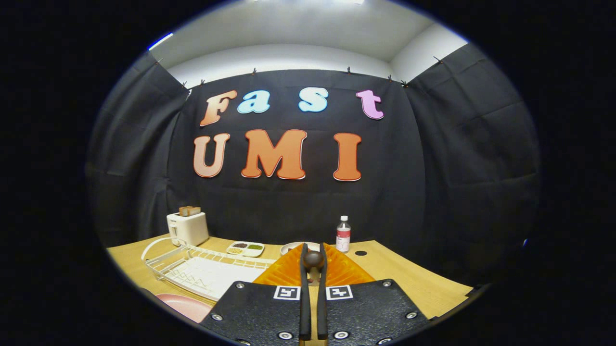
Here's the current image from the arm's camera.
**Tell me the distance between the white toaster at (187, 228) and the small bottle at (342, 234). Give it in inches.**
Around 25.0 inches, point to point.

**does the camera sit more than 40 inches from the small bottle at (342, 234)
Reply YES or NO.**
NO.

**How far away does the spot at (317, 78) sit from the point where this was shot? Give it in inches.**
Looks like 34.9 inches.

**distance camera the white toaster at (187, 228)
Give it in inches.**
Its depth is about 18.0 inches.

**Guess how far the spot at (339, 130) is from the lens. Give it in inches.**
Roughly 33.1 inches.

**From this vantage point, how far off is the spot at (333, 177)? Give it in inches.**
About 31.9 inches from the camera.

